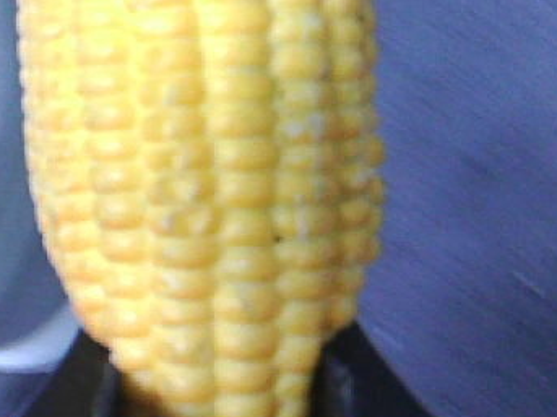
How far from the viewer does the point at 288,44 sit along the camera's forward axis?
0.08m

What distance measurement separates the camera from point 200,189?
0.08 meters

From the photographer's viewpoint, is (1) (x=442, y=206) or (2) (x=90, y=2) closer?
(2) (x=90, y=2)

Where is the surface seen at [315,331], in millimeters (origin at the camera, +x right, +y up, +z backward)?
(4, -13, -88)

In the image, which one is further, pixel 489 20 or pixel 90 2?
pixel 489 20

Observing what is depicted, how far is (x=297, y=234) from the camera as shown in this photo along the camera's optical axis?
0.278ft

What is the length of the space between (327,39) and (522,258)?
0.28 metres

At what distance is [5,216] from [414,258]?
0.601ft

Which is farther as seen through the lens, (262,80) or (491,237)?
(491,237)

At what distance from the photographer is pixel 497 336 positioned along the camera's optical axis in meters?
0.33

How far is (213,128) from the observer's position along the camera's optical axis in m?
0.08

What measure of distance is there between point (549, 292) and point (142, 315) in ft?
0.92

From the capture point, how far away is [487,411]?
1.074 feet

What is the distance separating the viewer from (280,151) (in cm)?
8.3

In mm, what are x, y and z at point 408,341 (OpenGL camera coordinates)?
(51, -53, -332)

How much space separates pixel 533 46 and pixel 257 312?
0.31 metres

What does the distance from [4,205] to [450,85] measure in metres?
0.21

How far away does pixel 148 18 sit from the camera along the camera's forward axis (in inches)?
3.13

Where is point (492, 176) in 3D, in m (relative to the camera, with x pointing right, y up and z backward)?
(0.090, 0.014, -0.348)

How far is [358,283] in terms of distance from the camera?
9.3 centimetres

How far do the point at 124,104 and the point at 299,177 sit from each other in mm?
20
